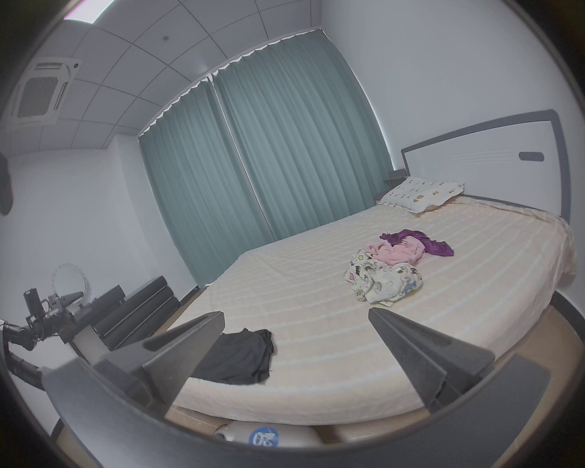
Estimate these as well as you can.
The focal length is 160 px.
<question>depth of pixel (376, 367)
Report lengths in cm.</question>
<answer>25.4 centimetres.</answer>
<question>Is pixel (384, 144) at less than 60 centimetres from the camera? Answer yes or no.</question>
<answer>No.</answer>
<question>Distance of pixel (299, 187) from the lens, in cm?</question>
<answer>182.0 centimetres.</answer>
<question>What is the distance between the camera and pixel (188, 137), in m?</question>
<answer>1.738 metres.</answer>
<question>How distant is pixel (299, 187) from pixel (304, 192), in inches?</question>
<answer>3.3 inches.</answer>
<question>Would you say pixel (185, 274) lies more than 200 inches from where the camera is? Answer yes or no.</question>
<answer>No.</answer>
